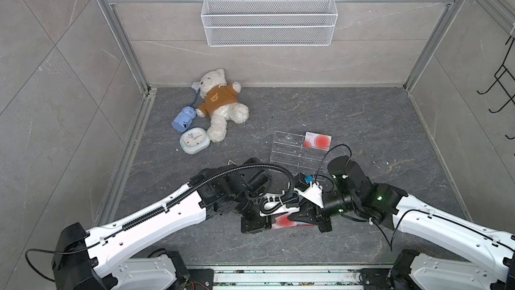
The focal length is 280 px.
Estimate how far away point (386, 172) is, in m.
0.97
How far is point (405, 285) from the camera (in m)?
0.65
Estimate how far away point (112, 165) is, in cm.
103.8
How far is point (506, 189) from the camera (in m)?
0.78
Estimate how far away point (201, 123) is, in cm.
110.3
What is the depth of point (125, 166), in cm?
100.9
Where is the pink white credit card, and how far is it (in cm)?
(311, 140), 94.4 cm
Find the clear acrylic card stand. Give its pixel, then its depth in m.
(288, 147), 0.969 m
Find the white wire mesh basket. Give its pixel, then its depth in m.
(239, 24), 0.901 m
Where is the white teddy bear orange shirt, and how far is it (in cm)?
(219, 104), 106.7 cm
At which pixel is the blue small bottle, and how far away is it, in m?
(182, 122), 1.046 m
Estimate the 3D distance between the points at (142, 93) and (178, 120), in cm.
33.9
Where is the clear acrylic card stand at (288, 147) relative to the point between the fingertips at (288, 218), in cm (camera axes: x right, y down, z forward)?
2.3, -14.9, 25.7
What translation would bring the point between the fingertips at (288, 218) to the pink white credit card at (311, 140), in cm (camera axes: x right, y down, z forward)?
10.0, -17.6, 23.1
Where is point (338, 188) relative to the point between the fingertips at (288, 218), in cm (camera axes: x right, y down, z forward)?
11.0, -9.6, -7.3
